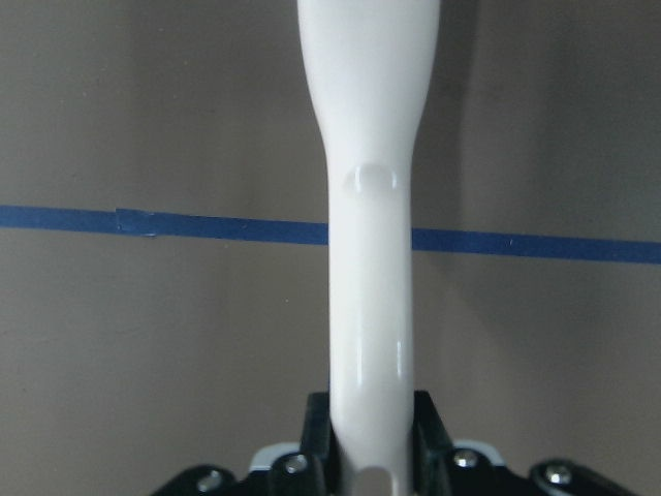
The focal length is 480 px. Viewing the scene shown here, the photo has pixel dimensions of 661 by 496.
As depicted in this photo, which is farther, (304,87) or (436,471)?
(304,87)

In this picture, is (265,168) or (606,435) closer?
(265,168)

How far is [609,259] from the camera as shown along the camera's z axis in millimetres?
211

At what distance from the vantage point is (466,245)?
0.21m

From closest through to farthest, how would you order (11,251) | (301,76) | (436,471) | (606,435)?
(436,471), (301,76), (11,251), (606,435)

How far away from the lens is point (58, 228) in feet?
0.68

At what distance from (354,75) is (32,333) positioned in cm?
19.4

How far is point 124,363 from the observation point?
0.738 feet

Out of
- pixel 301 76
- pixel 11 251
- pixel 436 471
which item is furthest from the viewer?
pixel 11 251

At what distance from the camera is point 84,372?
0.23m

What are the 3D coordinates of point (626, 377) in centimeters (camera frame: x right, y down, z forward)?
(13.8, 6.3, 22.6)

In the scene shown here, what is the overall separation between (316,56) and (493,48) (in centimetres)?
9.2

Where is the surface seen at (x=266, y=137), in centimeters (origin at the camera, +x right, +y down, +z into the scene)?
(-2.9, -4.4, 19.7)

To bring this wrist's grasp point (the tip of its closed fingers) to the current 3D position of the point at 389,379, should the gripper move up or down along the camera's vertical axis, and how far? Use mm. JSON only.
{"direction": "up", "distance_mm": 25}

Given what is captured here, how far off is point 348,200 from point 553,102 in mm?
116

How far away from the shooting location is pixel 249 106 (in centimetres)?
19.4

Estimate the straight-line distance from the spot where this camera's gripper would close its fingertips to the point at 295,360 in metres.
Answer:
0.07

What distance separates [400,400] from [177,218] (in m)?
0.13

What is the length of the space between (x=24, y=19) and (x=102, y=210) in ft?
0.26

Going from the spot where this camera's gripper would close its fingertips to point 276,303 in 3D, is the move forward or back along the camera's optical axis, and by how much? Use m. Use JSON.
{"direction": "forward", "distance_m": 0.056}

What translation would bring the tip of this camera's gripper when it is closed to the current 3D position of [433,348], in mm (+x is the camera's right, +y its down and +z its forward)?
(34, -12, 62)

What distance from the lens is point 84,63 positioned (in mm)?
191

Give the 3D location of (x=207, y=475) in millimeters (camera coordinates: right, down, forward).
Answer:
(-28, 51, 105)

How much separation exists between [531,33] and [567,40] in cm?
1.5

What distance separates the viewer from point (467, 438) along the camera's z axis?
0.768 feet

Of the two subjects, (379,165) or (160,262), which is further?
(160,262)

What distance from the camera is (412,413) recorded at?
0.430 ft
